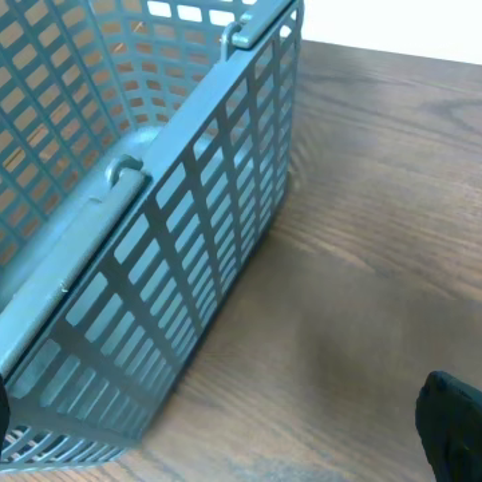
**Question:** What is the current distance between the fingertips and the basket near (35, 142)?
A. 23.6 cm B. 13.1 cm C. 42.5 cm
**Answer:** C

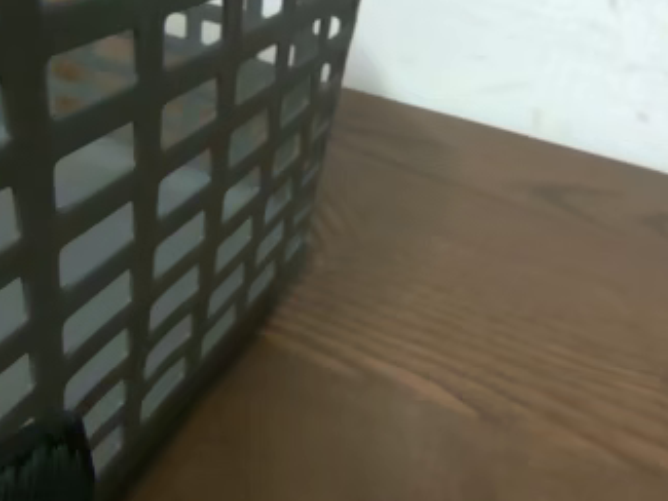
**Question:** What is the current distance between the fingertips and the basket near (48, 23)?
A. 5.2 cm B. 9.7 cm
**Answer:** B

